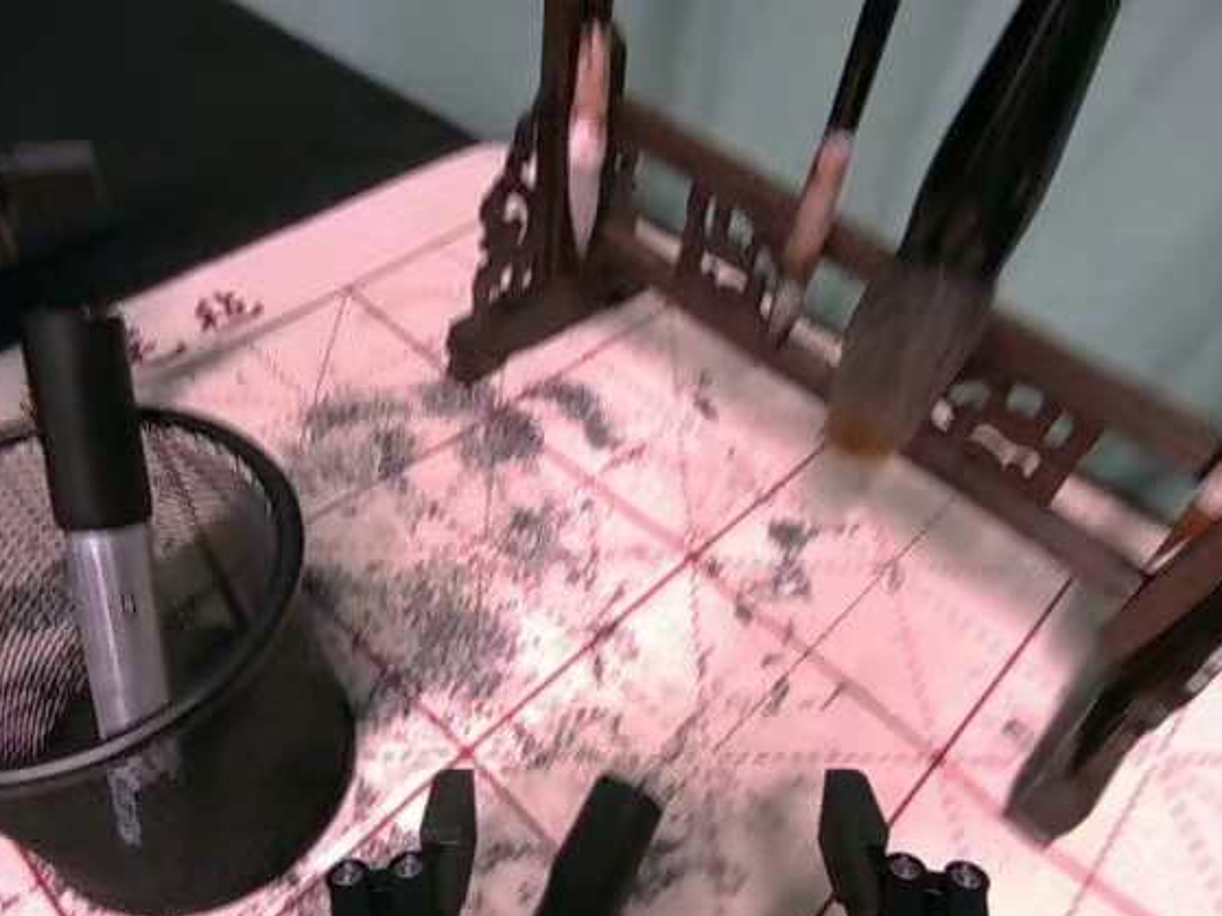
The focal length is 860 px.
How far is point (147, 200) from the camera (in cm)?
39.8
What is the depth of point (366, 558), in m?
0.282
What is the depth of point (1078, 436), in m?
0.224
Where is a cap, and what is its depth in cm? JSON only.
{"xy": [591, 868], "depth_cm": 21.2}
